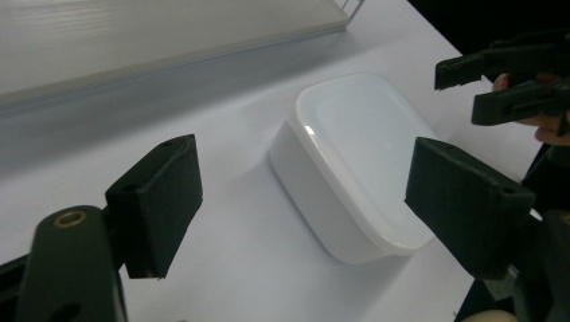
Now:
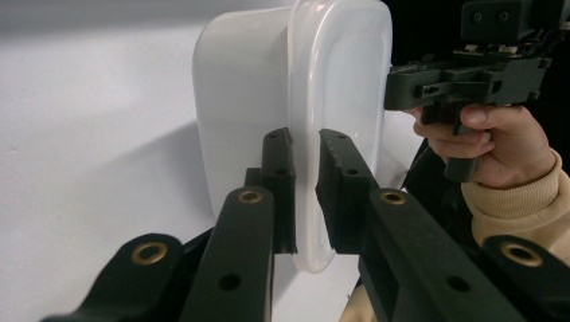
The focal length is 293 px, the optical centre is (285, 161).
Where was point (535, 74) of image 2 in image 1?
out of view
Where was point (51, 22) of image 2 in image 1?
[202, 104]
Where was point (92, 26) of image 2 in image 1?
[223, 101]
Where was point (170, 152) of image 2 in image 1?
[280, 184]
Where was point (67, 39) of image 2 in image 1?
[211, 113]
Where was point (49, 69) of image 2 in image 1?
[202, 134]
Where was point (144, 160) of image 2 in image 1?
[263, 191]
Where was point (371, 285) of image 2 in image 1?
on the gripper
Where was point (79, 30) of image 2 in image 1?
[217, 105]
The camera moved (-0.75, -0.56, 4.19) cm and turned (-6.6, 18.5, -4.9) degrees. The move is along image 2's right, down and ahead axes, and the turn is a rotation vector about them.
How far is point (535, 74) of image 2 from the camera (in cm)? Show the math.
Match in image 1: out of view, so can't triangulate
Depth ~ 19.8 cm
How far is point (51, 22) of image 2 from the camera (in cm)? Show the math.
Match in image 1: (202, 104)
Lens distortion: small
Corrected for the turn = (202, 104) rotated by (6.6, -18.5, 4.9) degrees = (88, 42)
Shift in x = 88 - 51 = 37 px
Pixels from centre = 88 - 285 = -197 px
Depth = (focal length * move right - pixels from centre * move ahead) / shift = (293 * (-0.75) - (-197) * 4.19) / 37 = (-219.75 - (-825.43)) / 37 = 605.68 / 37 = 16.4 cm
